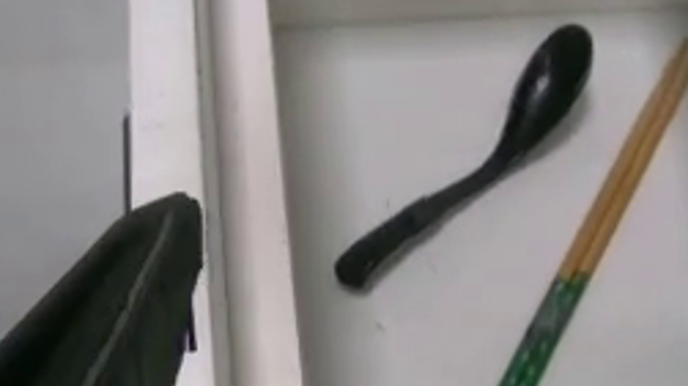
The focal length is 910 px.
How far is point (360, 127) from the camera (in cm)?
43.3
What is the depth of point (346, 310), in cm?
39.4
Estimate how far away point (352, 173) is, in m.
0.422
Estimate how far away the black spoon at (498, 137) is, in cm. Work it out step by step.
Real size ≈ 16.4 cm
Opposite edges: (355, 289), (591, 40)
Apparent size = √((591 - 355)² + (289 - 40)²) = 343 px
Depth = focal length · real size / apparent size = 910 · 16.4 / 343 = 43.5 cm
